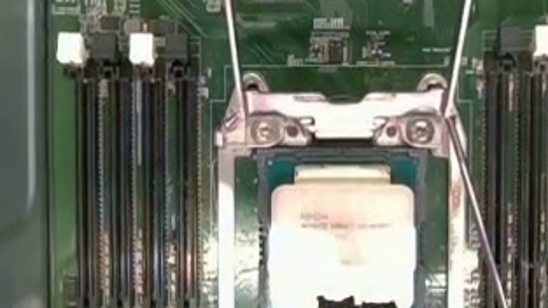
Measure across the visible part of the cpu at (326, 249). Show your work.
Physical size ≈ 4.5 cm
Opposite edges: (266, 249), (415, 249)
Size in pixels = 415 - 266 = 149 px
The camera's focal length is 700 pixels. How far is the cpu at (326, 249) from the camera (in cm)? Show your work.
Depth = focal length * physical size / size in pixels = 700 * 4.5 / 149 = 21.1 cm
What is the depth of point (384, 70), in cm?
21.5
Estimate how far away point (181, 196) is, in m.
0.21
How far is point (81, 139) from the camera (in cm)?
21.2
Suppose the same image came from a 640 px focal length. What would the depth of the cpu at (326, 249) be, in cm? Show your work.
Depth = focal length * physical size / size in pixels = 640 * 4.5 / 149 = 19.3 cm
